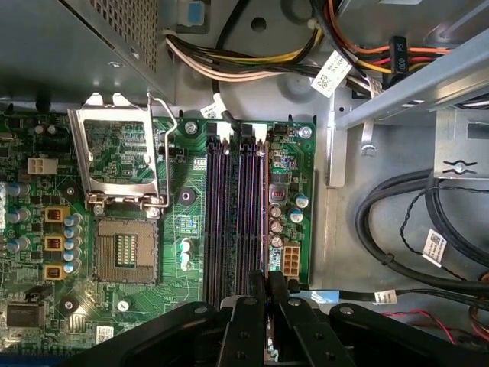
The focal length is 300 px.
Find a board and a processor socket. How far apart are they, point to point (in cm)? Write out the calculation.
Board: pixel (192, 192), depth ≈ 19.3 cm
Processor socket: pixel (126, 248), depth ≈ 19.4 cm
Gap in the image plane ≈ 5.6 cm
Depth gap = 19.4 - 19.3 = 0.1 cm
Distance = √(gap in the image plane² + depth gap²) = √(5.6² + 0.1²) = 5.6 cm
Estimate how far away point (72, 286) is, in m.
0.197
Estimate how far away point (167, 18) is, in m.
0.177
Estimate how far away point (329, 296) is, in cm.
18.2
